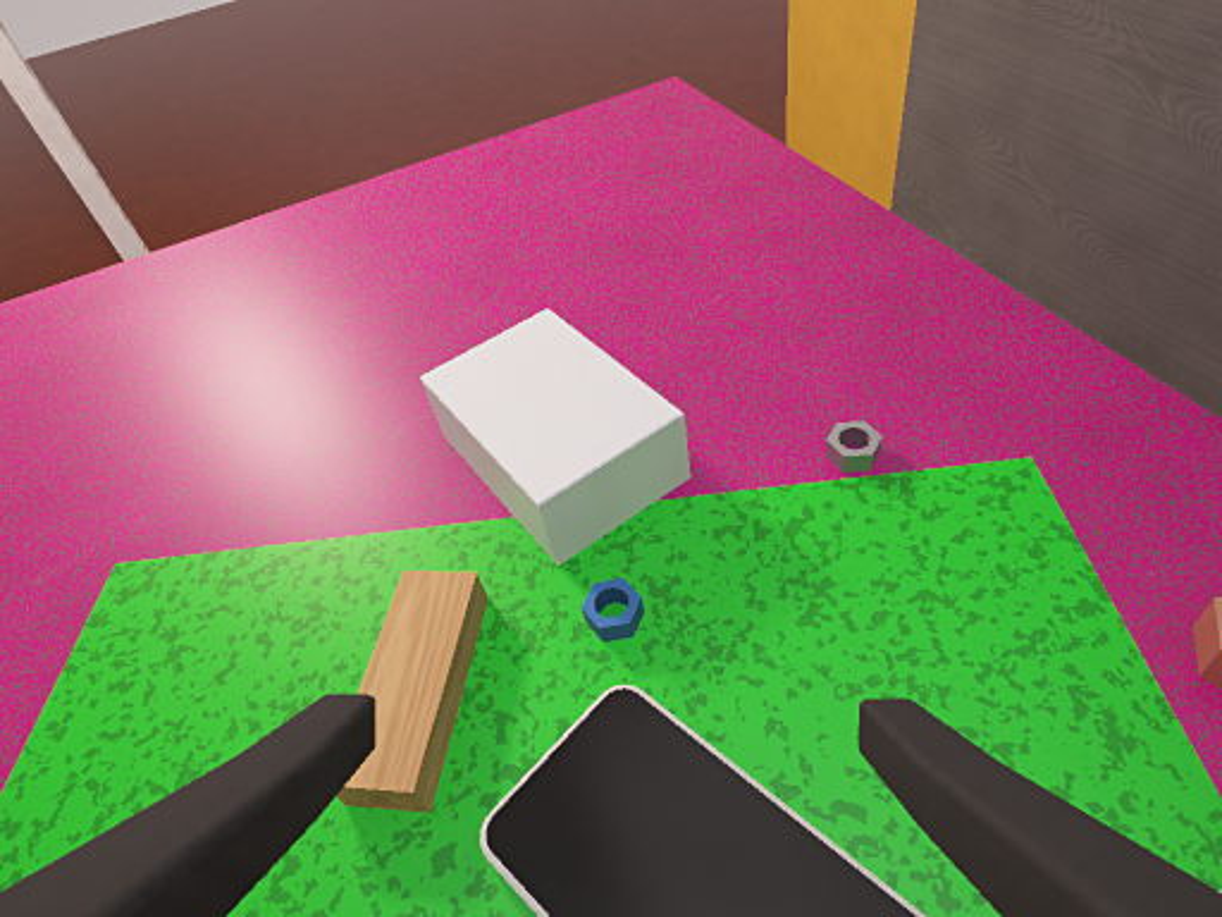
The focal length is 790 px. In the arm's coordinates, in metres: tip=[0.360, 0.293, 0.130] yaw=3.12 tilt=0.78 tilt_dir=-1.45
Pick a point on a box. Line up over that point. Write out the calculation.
Box: at (559, 431)
Spot straight below the gripper: (673, 908)
Error right in the picture ≈ -0.035 m
Error up in the picture ≈ 0.160 m
Picture right, in the arm's axes = (cos(yaw), sin(yaw)) = (cos(3.12), sin(3.12)) = (-1.000, 0.022)
Picture up, in the arm's axes = (-sin(yaw), cos(yaw)) = (-0.022, -1.000)
Move = error right * picture right + error up * picture up = -0.035 * (-1.000, 0.022) + 0.160 * (-0.022, -1.000) = (0.031, -0.161) m
Goal = tip + move = (0.360, 0.293) + (0.031, -0.161) = (0.391, 0.132) m
Distance to move = sqrt(0.031^2 + (-0.161)^2) = 0.164 m
Already lined up (within 0.02 m)? 0.164 >= 0.02, so no
